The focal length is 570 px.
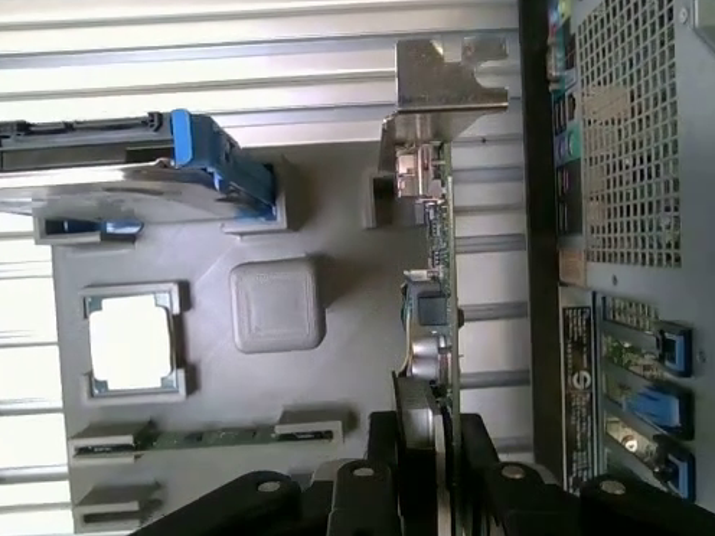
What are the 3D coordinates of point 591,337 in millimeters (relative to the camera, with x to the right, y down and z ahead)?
(128, 38, 305)

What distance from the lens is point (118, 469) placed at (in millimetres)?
324

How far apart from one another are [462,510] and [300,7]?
289mm

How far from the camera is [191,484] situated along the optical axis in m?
0.323

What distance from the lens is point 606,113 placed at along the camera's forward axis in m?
0.234

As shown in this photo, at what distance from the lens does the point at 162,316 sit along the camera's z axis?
0.310 meters

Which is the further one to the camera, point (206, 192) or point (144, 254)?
point (144, 254)

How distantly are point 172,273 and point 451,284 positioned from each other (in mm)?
225

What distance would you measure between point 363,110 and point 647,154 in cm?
16.8

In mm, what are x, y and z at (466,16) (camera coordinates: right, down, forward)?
(62, -144, 319)

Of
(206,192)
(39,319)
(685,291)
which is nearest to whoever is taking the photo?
(685,291)

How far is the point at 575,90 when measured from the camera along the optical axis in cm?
26.7

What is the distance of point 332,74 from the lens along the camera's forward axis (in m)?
0.324

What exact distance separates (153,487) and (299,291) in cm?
20.8

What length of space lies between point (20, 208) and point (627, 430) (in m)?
0.290

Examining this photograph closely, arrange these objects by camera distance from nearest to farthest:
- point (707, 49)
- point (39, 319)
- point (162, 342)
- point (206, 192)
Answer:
point (707, 49), point (206, 192), point (162, 342), point (39, 319)

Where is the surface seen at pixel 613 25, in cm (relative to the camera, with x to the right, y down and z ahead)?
(10.3, -9.8, 22.1)

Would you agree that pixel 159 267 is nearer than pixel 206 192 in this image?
No

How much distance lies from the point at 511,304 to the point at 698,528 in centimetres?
24.2

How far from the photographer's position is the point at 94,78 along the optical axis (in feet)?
1.082

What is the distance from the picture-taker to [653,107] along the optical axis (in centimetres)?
19.3

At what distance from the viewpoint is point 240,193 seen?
22.9 centimetres
